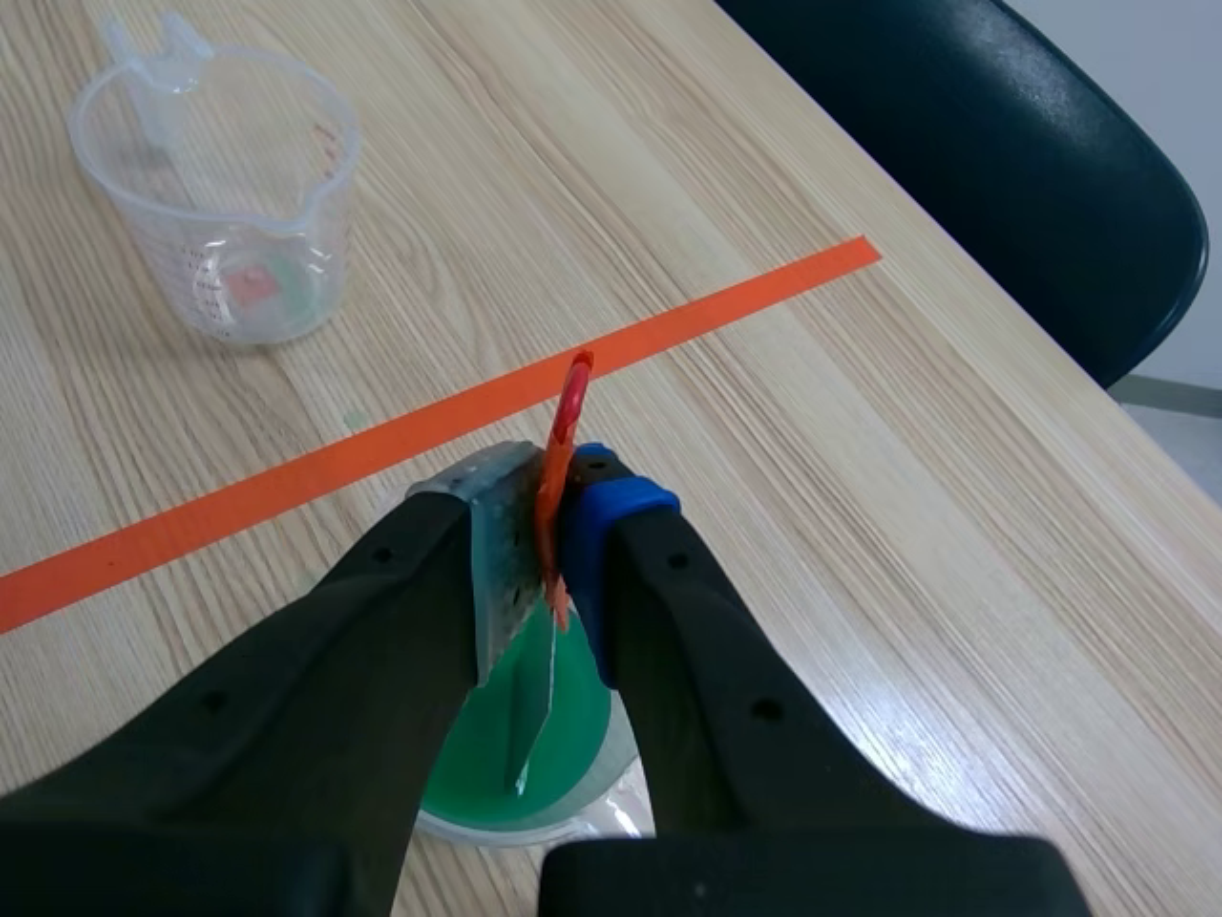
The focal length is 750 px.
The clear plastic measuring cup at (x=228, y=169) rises 86 millimeters from the work surface.
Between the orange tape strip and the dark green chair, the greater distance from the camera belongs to the dark green chair.
